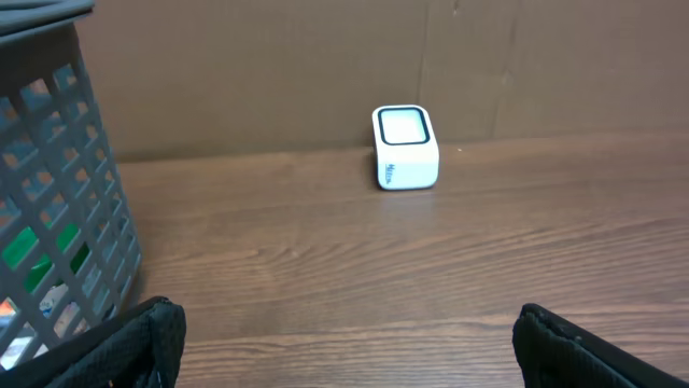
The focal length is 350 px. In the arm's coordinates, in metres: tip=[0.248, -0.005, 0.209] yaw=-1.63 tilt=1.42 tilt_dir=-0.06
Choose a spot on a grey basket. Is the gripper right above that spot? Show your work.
Grey basket: pixel (62, 199)
Spot straight below the gripper: below the picture
Gap right in the picture ≈ -0.205 m
Gap up in the picture ≈ 0.143 m
Picture right, in the arm's axes = (cos(yaw), sin(yaw)) = (cos(-1.63), sin(-1.63)) = (-0.059, -0.998)
Picture up, in the arm's axes = (-sin(yaw), cos(yaw)) = (0.998, -0.059)
Move = gap right × picture right + gap up × picture up = -0.205 × (-0.059, -0.998) + 0.143 × (0.998, -0.059) = (0.155, 0.196) m
Target = tip + move = (0.248, -0.005) + (0.155, 0.196) = (0.403, 0.191) m
Length of the move = √(0.155² + 0.196²) = 0.250 m
Lined up (within 0.02 m)? 0.250 ≥ 0.02, so no
